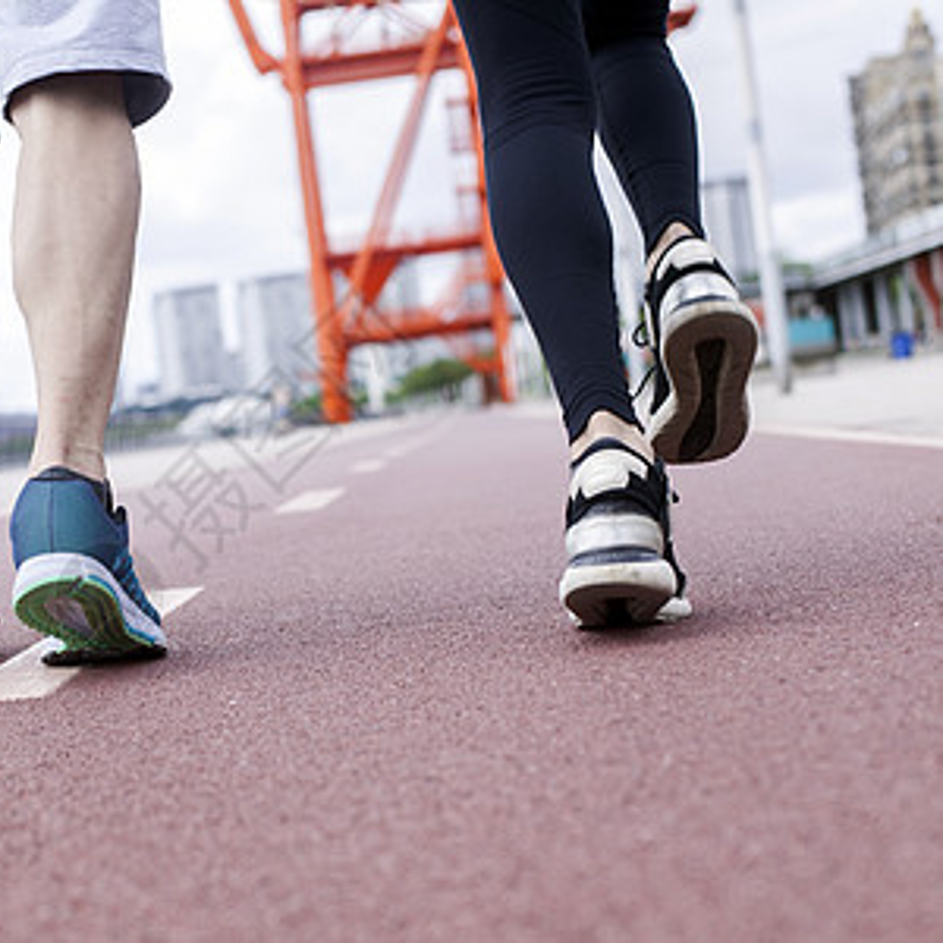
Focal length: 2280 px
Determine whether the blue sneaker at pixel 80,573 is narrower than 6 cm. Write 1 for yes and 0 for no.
0

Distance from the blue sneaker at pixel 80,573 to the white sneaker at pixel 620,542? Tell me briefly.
approx 37 cm

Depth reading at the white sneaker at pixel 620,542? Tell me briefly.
151 cm from the camera.

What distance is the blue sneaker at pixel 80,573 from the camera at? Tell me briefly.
About 156 cm.

